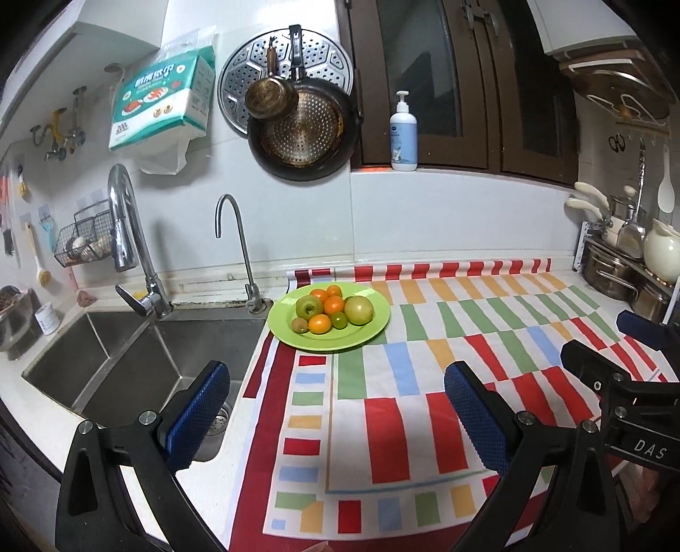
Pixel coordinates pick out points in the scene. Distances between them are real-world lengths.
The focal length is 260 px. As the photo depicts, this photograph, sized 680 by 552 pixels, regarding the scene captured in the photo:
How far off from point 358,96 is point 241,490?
720 mm

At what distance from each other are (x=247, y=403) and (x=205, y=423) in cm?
26.1

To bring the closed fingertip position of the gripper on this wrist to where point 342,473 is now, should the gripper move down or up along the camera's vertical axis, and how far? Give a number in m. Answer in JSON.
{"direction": "down", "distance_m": 0.156}

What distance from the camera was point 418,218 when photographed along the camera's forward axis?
55.7 centimetres

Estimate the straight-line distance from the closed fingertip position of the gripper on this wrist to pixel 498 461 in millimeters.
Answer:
92

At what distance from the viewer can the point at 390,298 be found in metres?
0.527

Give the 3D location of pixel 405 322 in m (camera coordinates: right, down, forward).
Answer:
(0.122, 0.060, 0.451)

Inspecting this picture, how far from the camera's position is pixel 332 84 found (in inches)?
15.82

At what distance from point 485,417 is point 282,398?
293 millimetres

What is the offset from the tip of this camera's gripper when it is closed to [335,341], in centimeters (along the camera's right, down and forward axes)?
(-0.2, 4.7, 26.9)

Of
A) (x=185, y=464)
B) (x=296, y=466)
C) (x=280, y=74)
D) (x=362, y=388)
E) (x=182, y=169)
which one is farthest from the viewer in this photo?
(x=182, y=169)

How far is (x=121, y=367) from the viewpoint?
1.335 feet

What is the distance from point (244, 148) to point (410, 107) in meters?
0.401

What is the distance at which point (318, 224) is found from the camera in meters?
0.569

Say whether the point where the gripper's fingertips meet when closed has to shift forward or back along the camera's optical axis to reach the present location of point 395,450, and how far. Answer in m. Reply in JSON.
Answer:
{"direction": "forward", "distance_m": 0.109}

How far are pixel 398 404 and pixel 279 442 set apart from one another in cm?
15.2

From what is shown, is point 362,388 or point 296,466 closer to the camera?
point 296,466

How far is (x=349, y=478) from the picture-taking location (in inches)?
8.45

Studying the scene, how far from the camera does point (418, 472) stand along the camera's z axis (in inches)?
8.32

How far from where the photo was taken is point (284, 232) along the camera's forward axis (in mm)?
576

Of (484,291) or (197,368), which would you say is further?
(197,368)

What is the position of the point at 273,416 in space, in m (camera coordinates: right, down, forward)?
(-0.078, 0.159, 0.291)

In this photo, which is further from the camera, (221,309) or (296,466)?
(221,309)

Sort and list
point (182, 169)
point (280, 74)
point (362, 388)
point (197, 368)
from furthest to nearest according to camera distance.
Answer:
point (197, 368)
point (182, 169)
point (280, 74)
point (362, 388)

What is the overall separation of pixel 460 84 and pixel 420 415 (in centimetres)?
72.0

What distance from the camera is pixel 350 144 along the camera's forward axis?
464 millimetres

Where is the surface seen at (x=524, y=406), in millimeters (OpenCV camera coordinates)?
(247, 155, 252)
